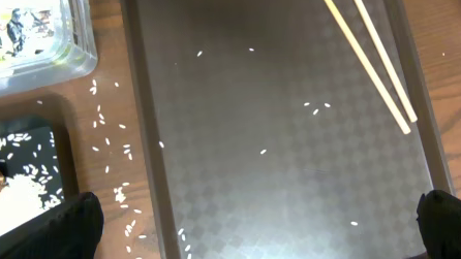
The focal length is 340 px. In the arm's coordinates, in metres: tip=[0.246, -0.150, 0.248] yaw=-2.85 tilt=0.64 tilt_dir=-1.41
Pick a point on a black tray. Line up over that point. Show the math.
Black tray: at (265, 207)
Spot straight below the gripper: (236, 165)
Gap right in the image: about 0.030 m
Gap up in the image: about -0.042 m
Image right, in the arm's axes = (cos(yaw), sin(yaw)) = (cos(-2.85), sin(-2.85)) = (-0.958, -0.287)
Image up, in the arm's axes = (-sin(yaw), cos(yaw)) = (0.287, -0.958)
Move = gap right * image right + gap up * image up = 0.030 * (-0.958, -0.287) + (-0.042) * (0.287, -0.958) = (-0.041, 0.032) m
Target = tip + move = (0.246, -0.150) + (-0.041, 0.032) = (0.205, -0.118) m
Distance to move = sqrt((-0.041)^2 + 0.032^2) = 0.052 m
Already lined up (within 0.02 m)? 0.052 >= 0.02, so no
